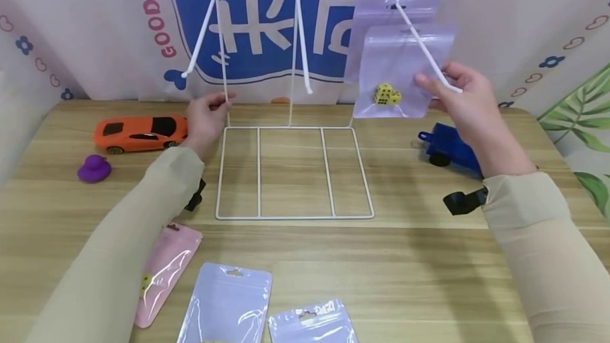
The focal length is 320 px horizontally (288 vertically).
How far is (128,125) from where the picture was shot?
21.18 inches

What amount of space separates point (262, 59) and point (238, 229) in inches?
12.55

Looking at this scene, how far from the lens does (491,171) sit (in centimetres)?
39.3

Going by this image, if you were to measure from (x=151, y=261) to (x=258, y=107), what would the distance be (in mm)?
370

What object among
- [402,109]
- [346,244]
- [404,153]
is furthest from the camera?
[404,153]

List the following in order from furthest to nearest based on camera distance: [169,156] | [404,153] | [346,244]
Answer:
[404,153] > [346,244] > [169,156]

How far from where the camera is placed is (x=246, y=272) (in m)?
0.47

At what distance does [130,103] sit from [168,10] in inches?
9.20

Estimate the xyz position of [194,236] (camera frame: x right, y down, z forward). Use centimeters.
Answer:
(-16.6, 10.8, 47.7)

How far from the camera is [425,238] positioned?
1.737 ft

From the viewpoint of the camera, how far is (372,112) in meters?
0.46

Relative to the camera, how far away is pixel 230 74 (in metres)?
0.55

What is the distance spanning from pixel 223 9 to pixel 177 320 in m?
0.47

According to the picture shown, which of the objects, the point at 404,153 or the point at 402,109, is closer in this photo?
the point at 402,109

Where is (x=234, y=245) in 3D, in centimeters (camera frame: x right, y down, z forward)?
(-10.6, 12.3, 48.3)

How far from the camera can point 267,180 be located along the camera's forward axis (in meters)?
0.55

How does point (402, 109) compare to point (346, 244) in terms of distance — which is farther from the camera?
point (346, 244)

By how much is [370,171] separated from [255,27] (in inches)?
13.10

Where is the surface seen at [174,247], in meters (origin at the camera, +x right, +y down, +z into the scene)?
(-0.191, 0.124, 0.463)

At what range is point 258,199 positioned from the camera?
532 mm

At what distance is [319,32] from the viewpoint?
0.49m

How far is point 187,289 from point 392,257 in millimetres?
301

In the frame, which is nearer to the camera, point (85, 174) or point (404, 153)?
point (85, 174)
